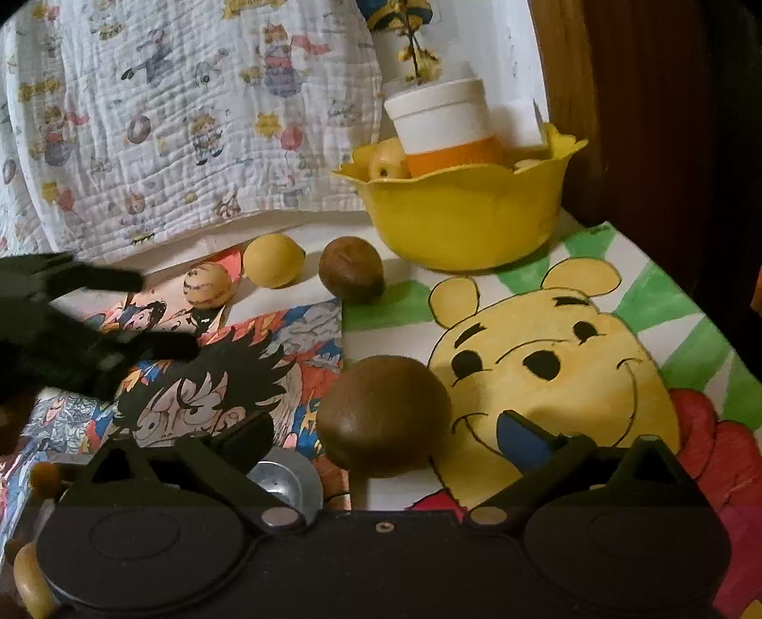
Which is the more faraway one, the round brown fruit near 385,415 or the bowl near 477,215? -> The bowl.
Width across the round brown fruit near 385,415, please. No need to be exact. -> 2in wide.
Q: distance between the bowl near 477,215 and the round brown fruit near 385,415? No need to be exact. -> About 6in.
